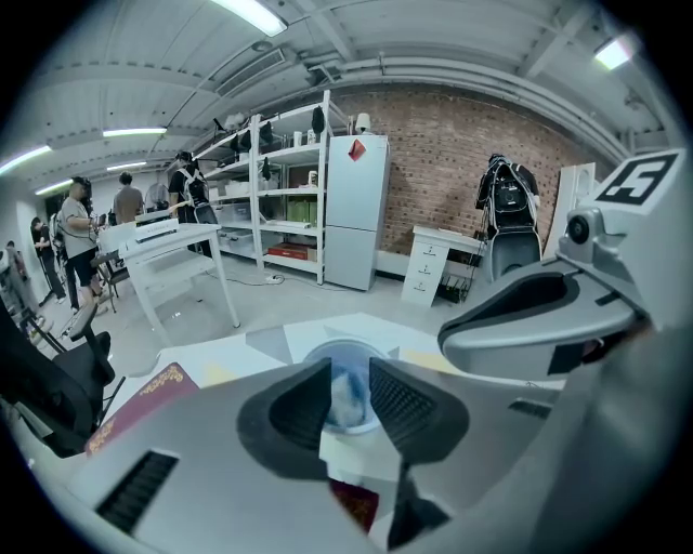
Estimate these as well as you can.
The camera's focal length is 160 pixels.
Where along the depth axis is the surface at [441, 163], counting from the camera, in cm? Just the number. 145.0
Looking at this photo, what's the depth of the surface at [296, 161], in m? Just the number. 1.804
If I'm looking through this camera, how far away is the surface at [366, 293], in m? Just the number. 1.785
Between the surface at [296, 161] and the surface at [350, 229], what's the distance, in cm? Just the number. 129.0
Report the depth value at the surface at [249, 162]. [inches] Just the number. 61.8
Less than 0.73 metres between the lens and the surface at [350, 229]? No.
